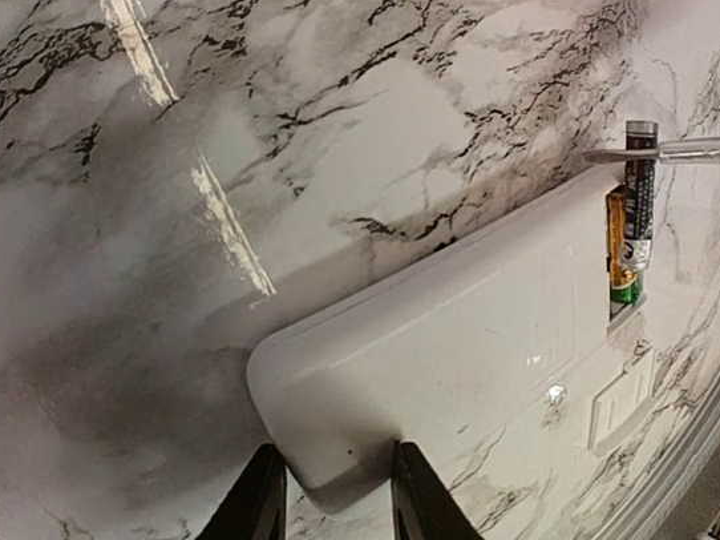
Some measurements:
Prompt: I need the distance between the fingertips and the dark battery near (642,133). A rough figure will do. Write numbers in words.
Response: Twelve centimetres.

